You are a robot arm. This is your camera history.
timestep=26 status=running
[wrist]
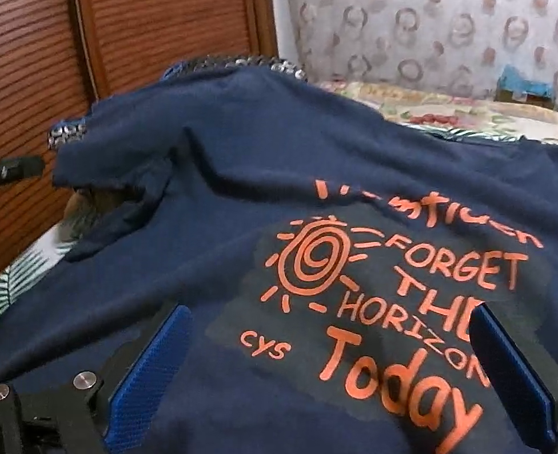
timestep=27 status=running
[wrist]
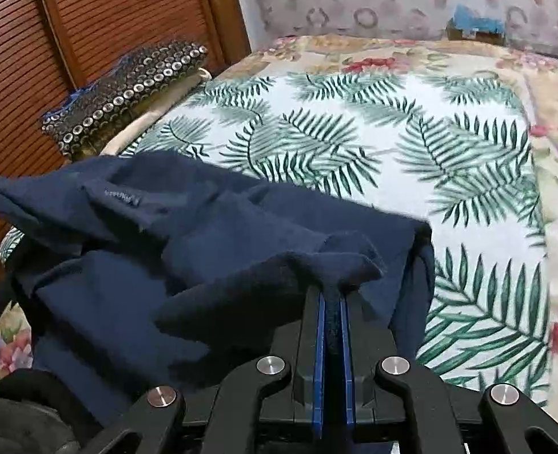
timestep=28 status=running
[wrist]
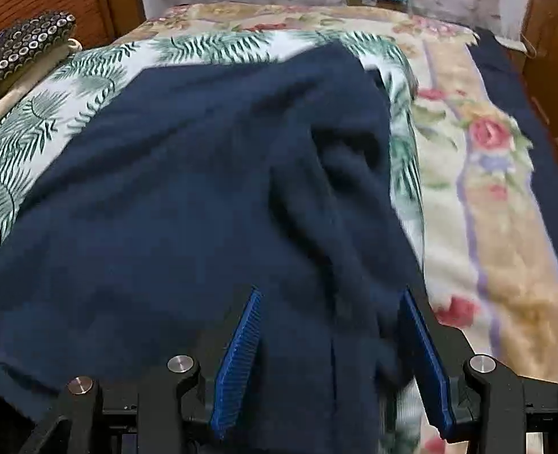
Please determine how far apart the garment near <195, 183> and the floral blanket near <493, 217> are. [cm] Roughly 50.7 cm.
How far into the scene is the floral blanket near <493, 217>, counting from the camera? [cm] Roughly 51.8 cm.
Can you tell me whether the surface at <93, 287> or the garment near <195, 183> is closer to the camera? The surface at <93, 287>.
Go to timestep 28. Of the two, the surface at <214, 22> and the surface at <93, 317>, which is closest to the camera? The surface at <93, 317>.
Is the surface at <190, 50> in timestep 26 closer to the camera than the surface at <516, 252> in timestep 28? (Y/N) N.
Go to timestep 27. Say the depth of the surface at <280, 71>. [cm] Roughly 129.0 cm.
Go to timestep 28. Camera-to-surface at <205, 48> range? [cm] Roughly 42.2 cm.
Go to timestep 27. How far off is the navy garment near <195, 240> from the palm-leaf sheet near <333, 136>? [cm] Roughly 24.9 cm.
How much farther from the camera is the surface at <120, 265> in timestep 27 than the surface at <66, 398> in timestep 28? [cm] 11.7 cm.
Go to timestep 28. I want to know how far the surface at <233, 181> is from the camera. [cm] Roughly 20.7 cm.
